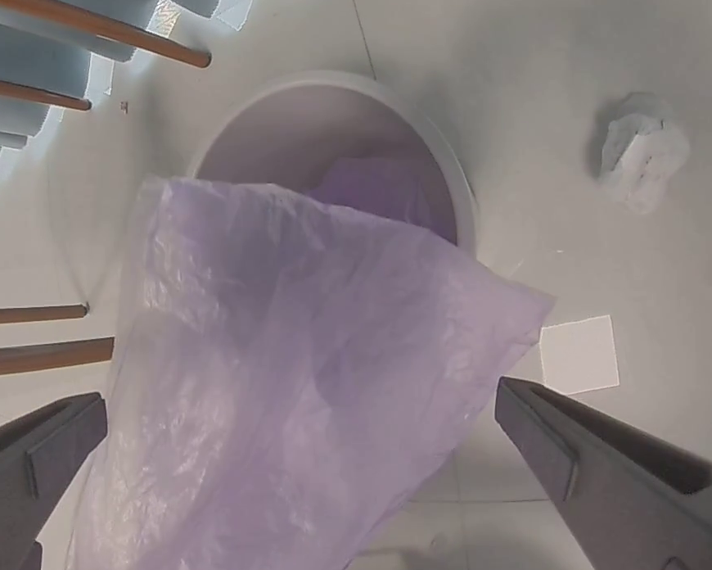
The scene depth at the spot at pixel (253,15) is 0.527 m.
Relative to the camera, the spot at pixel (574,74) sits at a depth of 0.389 m.
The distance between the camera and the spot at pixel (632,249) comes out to 0.398 m.
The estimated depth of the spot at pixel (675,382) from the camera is 0.398 m.
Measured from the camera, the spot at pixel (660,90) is 0.357 m away.
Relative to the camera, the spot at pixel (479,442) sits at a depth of 0.493 m.
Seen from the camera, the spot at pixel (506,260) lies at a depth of 0.452 m.
